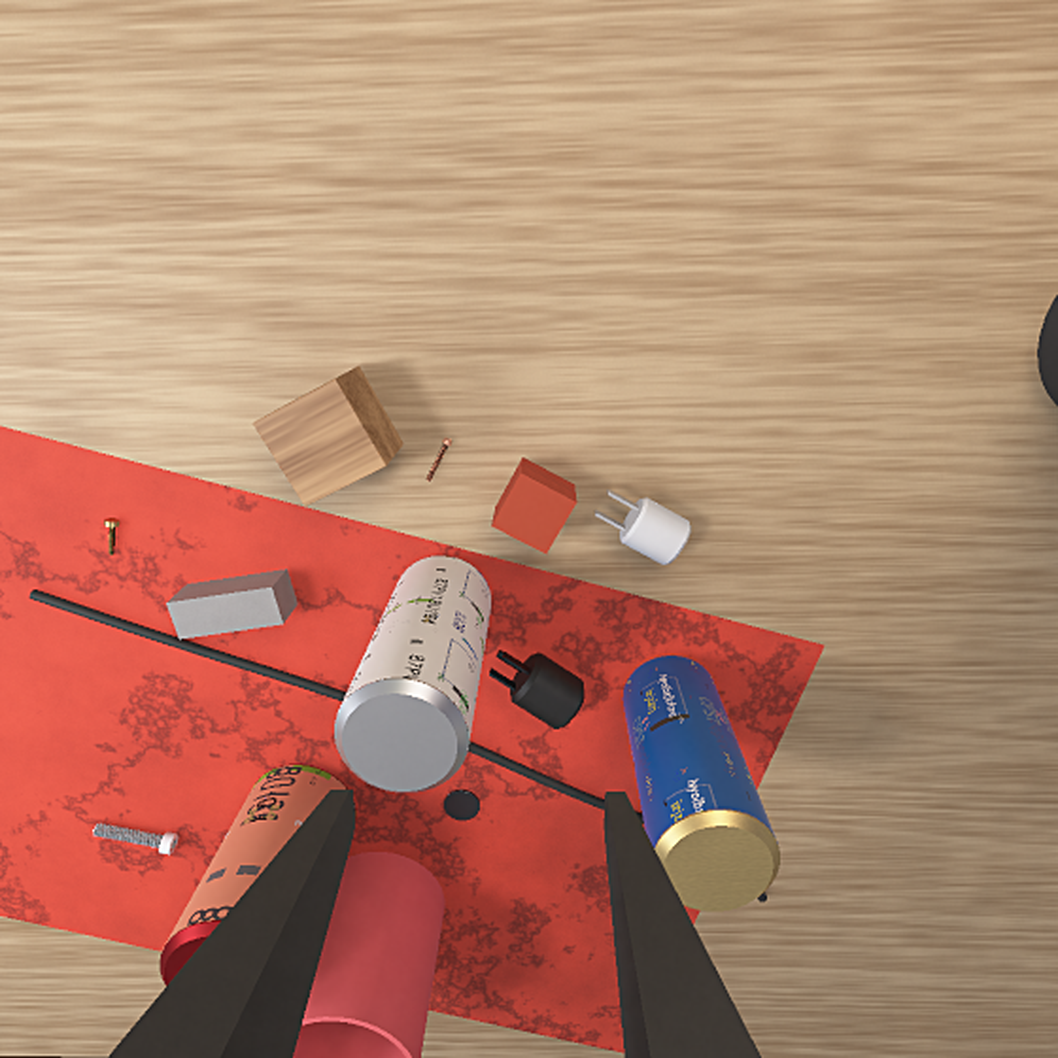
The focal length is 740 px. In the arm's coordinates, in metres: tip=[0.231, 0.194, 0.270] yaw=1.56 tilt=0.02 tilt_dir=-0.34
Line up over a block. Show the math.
Block: pixel (233, 603)
Where the gripper would land: (524, 440)
Error right in the image ≈ -0.153 m
Error up in the image ≈ -0.084 m
Image right, in the arm's axes = (cos(yaw), sin(yaw)) = (cos(1.56), sin(1.56)) = (0.011, 1.000)
Image up, in the arm's axes = (-sin(yaw), cos(yaw)) = (-1.000, 0.011)
Move = error right × image right + error up × image up = -0.153 × (0.011, 1.000) + (-0.084) × (-1.000, 0.011) = (0.082, -0.154) m
Target = tip + move = (0.231, 0.194) + (0.082, -0.154) = (0.313, 0.040) m
Length of the move = √(0.082² + (-0.154)²) = 0.174 m
Already lined up (within 0.02 m)? 0.174 ≥ 0.02, so no
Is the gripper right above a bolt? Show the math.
Bolt: pixel (439, 458)
Where the gripper would land: (524, 440)
Error right in the image ≈ -0.044 m
Error up in the image ≈ -0.009 m
Image right, in the arm's axes = (cos(yaw), sin(yaw)) = (cos(1.56), sin(1.56)) = (0.011, 1.000)
Image up, in the arm's axes = (-sin(yaw), cos(yaw)) = (-1.000, 0.011)
Move = error right × image right + error up × image up = -0.044 × (0.011, 1.000) + (-0.009) × (-1.000, 0.011) = (0.009, -0.044) m
Target = tip + move = (0.231, 0.194) + (0.009, -0.044) = (0.240, 0.150) m
Length of the move = √(0.009² + (-0.044)²) = 0.045 m
Lined up (within 0.02 m)? 0.045 ≥ 0.02, so no
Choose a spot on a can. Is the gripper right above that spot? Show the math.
Can: pixel (418, 679)
Where the gripper would land: (524, 440)
Error right in the image ≈ -0.037 m
Error up in the image ≈ -0.064 m
Image right, in the arm's axes = (cos(yaw), sin(yaw)) = (cos(1.56), sin(1.56)) = (0.011, 1.000)
Image up, in the arm's axes = (-sin(yaw), cos(yaw)) = (-1.000, 0.011)
Move = error right × image right + error up × image up = -0.037 × (0.011, 1.000) + (-0.064) × (-1.000, 0.011) = (0.064, -0.038) m
Target = tip + move = (0.231, 0.194) + (0.064, -0.038) = (0.295, 0.156) m
Length of the move = √(0.064² + (-0.038)²) = 0.074 m
Lined up (within 0.02 m)? 0.074 ≥ 0.02, so no
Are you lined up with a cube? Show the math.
Cube: pixel (535, 505)
Where the gripper would land: (524, 440)
Error right in the image ≈ 0.006 m
Error up in the image ≈ -0.025 m
Image right, in the arm's axes = (cos(yaw), sin(yaw)) = (cos(1.56), sin(1.56)) = (0.011, 1.000)
Image up, in the arm's axes = (-sin(yaw), cos(yaw)) = (-1.000, 0.011)
Move = error right × image right + error up × image up = 0.006 × (0.011, 1.000) + (-0.025) × (-1.000, 0.011) = (0.025, 0.006) m
Target = tip + move = (0.231, 0.194) + (0.025, 0.006) = (0.256, 0.200) m
Length of the move = √(0.025² + 0.006²) = 0.026 m
Lined up (within 0.02 m)? 0.026 ≥ 0.02, so no
